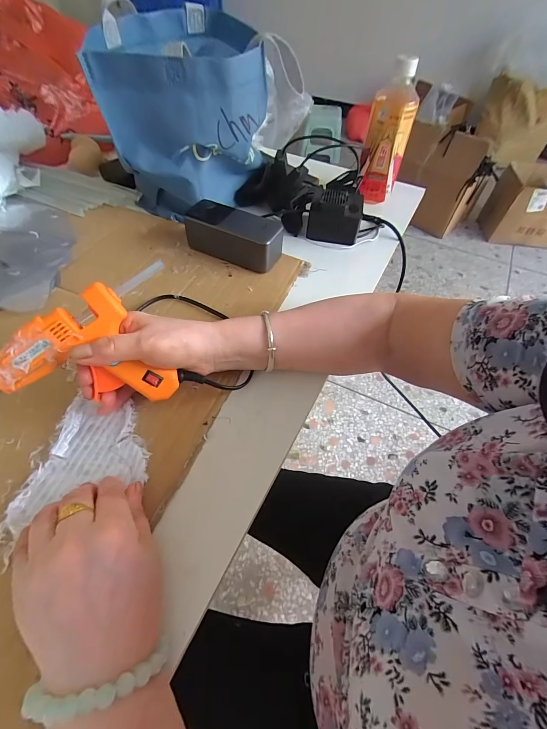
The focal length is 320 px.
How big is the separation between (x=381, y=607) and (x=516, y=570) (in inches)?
3.21

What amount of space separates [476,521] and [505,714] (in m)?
0.09

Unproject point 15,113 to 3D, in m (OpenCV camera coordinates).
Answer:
(-0.445, -0.432, 0.558)

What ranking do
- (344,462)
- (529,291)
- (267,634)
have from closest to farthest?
(267,634), (344,462), (529,291)

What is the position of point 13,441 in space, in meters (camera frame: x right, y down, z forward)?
(-0.239, 0.071, 0.298)

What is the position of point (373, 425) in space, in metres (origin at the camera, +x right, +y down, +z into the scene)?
(0.372, 0.225, 1.202)

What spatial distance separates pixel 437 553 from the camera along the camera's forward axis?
210 millimetres

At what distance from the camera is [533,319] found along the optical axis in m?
0.23

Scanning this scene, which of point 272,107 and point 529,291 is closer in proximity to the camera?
point 272,107

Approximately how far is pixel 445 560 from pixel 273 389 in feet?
0.65

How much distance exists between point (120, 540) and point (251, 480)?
0.400ft

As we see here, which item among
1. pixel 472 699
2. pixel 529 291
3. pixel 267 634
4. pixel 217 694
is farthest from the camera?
pixel 529 291

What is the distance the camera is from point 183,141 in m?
0.43

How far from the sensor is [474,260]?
1865mm

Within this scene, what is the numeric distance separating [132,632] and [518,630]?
0.21 meters

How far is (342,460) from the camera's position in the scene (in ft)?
3.68

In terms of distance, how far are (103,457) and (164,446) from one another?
0.175ft

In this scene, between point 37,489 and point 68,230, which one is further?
point 68,230

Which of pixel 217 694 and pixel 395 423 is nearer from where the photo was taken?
pixel 217 694

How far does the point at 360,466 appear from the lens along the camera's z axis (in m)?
1.11

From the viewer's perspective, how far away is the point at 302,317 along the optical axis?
1.069 feet

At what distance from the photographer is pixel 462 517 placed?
0.21m

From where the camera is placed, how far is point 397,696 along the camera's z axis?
0.16 m
